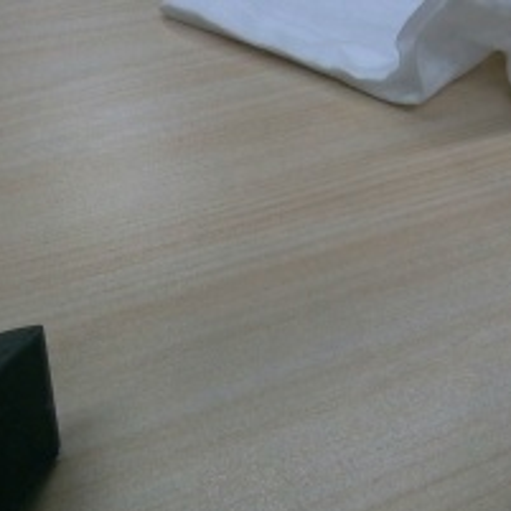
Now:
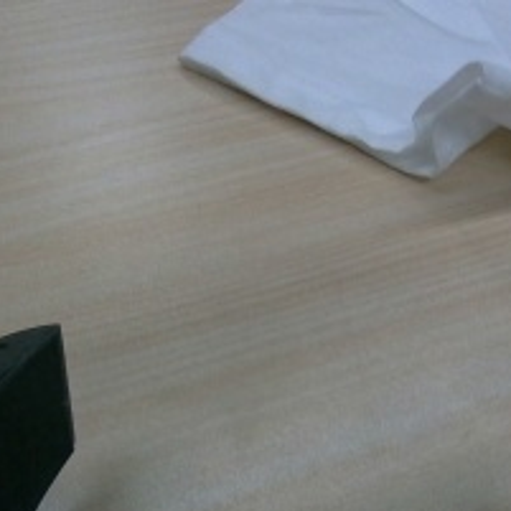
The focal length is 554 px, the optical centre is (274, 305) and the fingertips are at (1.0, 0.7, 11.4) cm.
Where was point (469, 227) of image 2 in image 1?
[458, 150]
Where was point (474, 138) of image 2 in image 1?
[461, 65]
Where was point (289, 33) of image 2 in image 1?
out of view
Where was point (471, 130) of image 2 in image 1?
[457, 55]
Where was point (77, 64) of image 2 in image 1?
[59, 19]
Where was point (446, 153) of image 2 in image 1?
[431, 78]
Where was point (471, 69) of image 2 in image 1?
out of view
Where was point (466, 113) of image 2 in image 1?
[449, 32]
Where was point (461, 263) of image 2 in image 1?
[450, 182]
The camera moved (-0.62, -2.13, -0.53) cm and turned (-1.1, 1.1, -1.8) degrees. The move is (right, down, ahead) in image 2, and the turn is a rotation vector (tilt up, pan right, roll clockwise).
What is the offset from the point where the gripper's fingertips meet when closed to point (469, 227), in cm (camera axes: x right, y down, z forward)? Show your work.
In image 1: (458, 150)
Lens distortion: small
Without the rotation = (458, 150) rotated by (1.1, -1.1, 1.8) degrees = (452, 145)
Parallax in y = 145 - 227 = -82 px
Pixels from centre = 145 - 305 = -160 px
Depth = (focal length * move down - pixels from centre * move ahead) / parallax = (554 * (-2.13) - (-160) * (-0.53)) / (-82) = (-1180.02 - 84.8) / (-82) = -1264.82 / (-82) = 15.4 cm
Right of the camera = (x - centre x) * depth / focal length = (469 - 274) * 15.4 / 554 = 5.4 cm
Down from the camera = (y - centre y) * depth / focal length = (227 - 305) * 15.4 / 554 = -2.2 cm
From the fingertips = (right, down, depth) - fingertips = (5.4, -2.2, 15.4) - (1.0, 0.7, 11.4) = (4.4, -2.9, 4.0) cm
Is that point where the fingertips would close? no
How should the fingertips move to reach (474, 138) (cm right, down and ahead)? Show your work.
In image 1: (461, 65)
Lens distortion: small
Without the rotation = (461, 65) rotated by (1.1, -1.1, 1.8) degrees = (458, 60)
Parallax in y = 60 - 138 = -78 px
Pixels from centre = 60 - 305 = -245 px
Depth = (focal length * move down - pixels from centre * move ahead) / parallax = (554 * (-2.13) - (-245) * (-0.53)) / (-78) = (-1180.02 - 129.85) / (-78) = -1309.87 / (-78) = 16.8 cm
Right of the camera = (x - centre x) * depth / focal length = (474 - 274) * 16.8 / 554 = 6.1 cm
Down from the camera = (y - centre y) * depth / focal length = (138 - 305) * 16.8 / 554 = -5.1 cm
From the fingertips = (right, down, depth) - fingertips = (6.1, -5.1, 16.8) - (1.0, 0.7, 11.4) = (5.1, -5.8, 5.4) cm
Is that point where the fingertips would close? no
